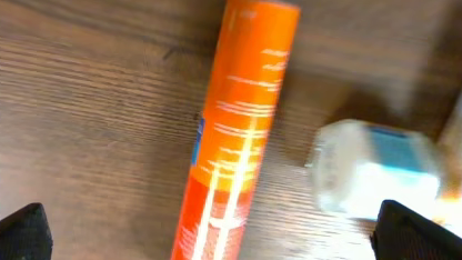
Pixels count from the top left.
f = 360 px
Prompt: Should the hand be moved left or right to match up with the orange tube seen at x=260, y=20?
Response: Right

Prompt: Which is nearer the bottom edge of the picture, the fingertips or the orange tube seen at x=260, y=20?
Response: The fingertips

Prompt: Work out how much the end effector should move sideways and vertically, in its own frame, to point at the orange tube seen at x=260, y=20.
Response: Right: 1.7 cm, up: 3.8 cm

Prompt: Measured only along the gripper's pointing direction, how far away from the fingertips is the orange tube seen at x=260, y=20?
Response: 6.2 cm

